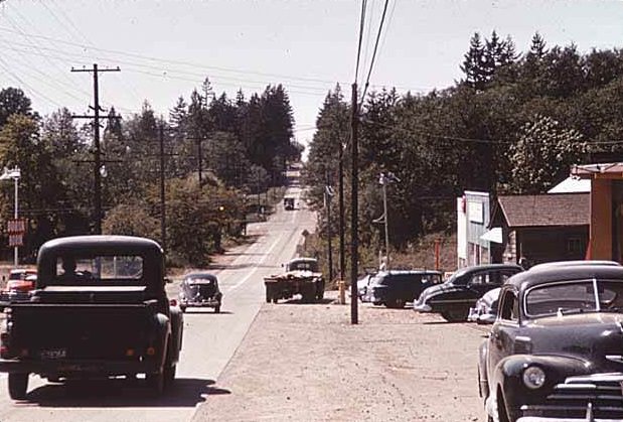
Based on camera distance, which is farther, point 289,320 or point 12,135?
point 12,135

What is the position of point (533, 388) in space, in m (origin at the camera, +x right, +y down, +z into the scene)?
(2.00, 1.59, 10.13)

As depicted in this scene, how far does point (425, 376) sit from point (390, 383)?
4.15 feet

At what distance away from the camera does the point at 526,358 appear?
34.6 ft

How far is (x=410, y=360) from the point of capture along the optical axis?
74.9ft

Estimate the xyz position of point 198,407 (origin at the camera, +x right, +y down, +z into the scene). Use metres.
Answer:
(-1.57, 2.73, 15.64)

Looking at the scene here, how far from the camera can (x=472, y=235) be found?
63438 mm

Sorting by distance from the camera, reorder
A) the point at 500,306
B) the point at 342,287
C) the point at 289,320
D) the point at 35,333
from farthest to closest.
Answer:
the point at 342,287, the point at 289,320, the point at 35,333, the point at 500,306

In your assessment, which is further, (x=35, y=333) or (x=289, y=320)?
(x=289, y=320)

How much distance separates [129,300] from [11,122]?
5972cm

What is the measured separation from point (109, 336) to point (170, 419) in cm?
212

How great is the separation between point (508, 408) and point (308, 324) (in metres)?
27.3

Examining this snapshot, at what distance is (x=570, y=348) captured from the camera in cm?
1048

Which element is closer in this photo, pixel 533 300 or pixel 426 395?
pixel 533 300

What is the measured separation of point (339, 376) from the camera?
64.8 feet

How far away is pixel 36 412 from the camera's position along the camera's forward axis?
15.1 metres

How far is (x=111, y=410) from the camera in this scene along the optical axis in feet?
50.2

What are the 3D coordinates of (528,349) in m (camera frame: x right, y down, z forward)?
(2.11, 1.35, 10.94)

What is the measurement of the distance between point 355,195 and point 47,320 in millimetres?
24494

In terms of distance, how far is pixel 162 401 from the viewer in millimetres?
16391

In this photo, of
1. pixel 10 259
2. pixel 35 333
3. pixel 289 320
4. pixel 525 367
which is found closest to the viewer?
pixel 525 367

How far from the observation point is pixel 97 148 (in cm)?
5469

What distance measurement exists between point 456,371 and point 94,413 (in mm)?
7702
